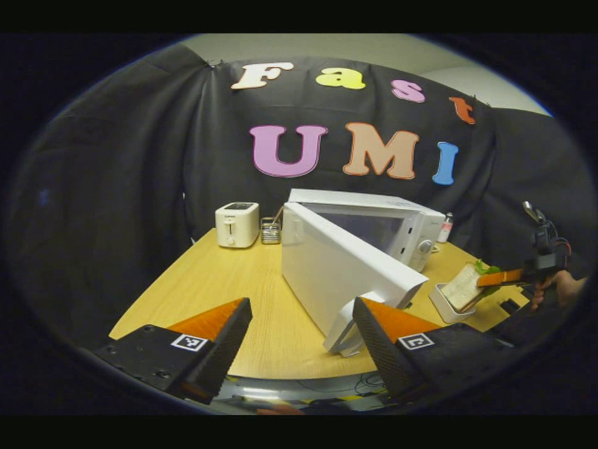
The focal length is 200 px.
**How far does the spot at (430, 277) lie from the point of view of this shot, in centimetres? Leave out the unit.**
48.1

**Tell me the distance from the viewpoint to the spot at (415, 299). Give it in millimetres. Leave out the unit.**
390

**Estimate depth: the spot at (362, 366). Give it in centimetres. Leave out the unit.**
22.1

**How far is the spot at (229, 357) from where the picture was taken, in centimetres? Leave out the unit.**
8.8

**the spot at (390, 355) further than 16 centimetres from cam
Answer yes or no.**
No.

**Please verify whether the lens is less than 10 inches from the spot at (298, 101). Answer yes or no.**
No.

